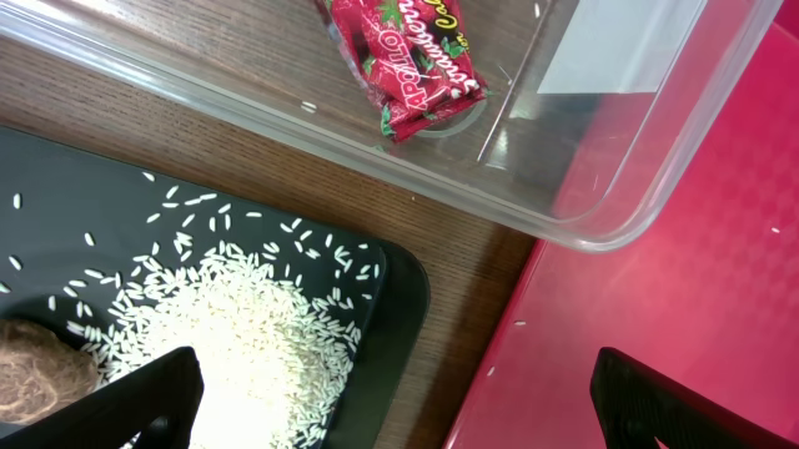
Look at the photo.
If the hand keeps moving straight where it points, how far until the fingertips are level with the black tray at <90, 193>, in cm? 8.2
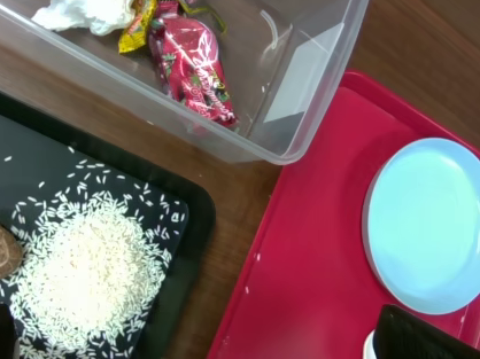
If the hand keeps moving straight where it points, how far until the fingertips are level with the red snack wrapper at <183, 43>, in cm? 25.0
